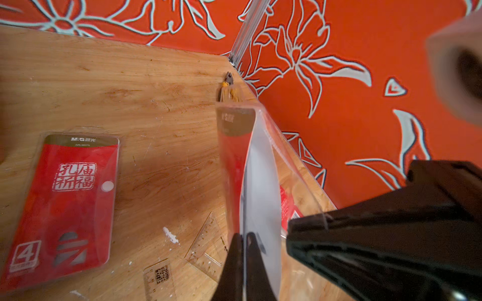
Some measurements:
(1) How far left or right should I steer the arm to line up with the ruler located at column 156, row 274? Answer in cm. Leave out the unit. Positive means right.
Solution: -10.8
(2) In this image, is the red card located at column 61, row 245 less than 10 cm from the tips of the fingers?
Solution: nope
(3) After a 2.3 cm push forward along its pointing axis, is the end effector still shy of the ruler located at column 156, row 274?
Solution: yep
(4) Looking at the wrist camera feed, what's the up/down separation between the ruler located at column 156, row 274 and the gripper's pointing line? Answer in cm. Leave out the unit. Count down as positive.
Solution: 13.8
